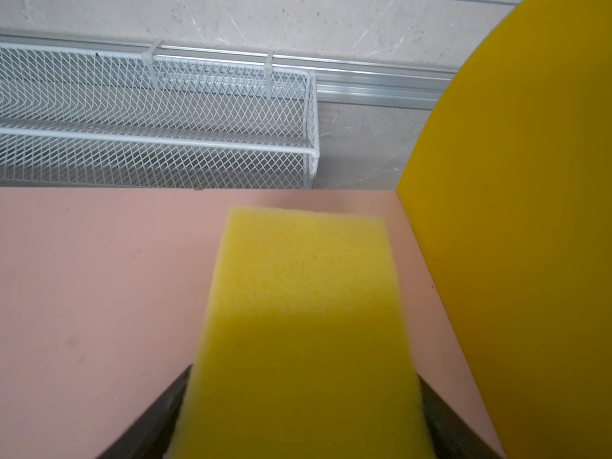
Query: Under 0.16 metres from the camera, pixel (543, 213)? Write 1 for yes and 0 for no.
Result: 1
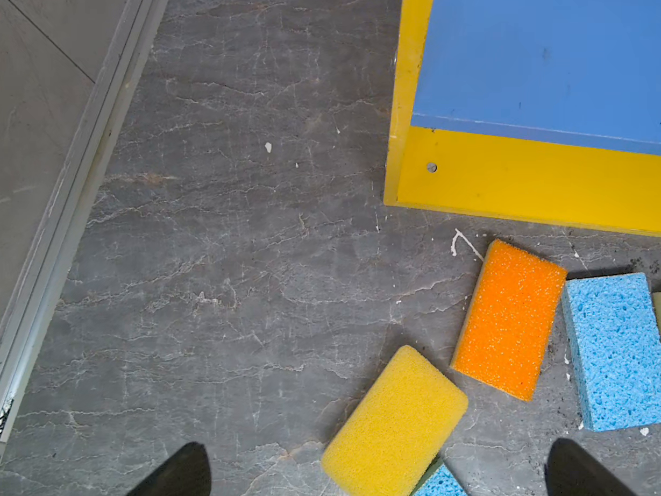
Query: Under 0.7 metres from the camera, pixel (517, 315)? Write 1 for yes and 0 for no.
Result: 1
